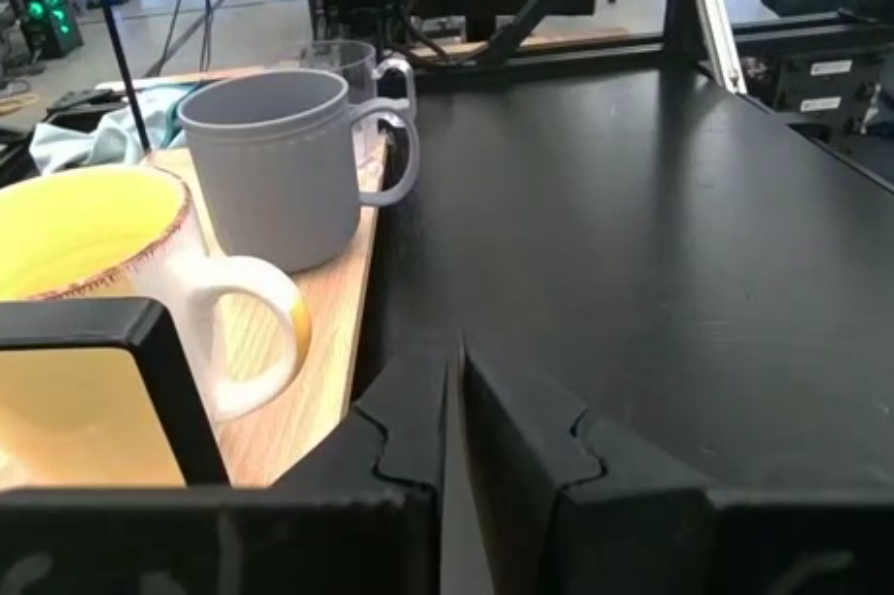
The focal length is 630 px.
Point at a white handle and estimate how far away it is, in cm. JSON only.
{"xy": [239, 274], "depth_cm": 20.2}
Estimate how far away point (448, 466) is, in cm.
27.6
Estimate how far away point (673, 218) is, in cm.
43.3
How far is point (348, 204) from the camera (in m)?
0.346
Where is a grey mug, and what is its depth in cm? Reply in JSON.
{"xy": [243, 130], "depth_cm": 29.4}
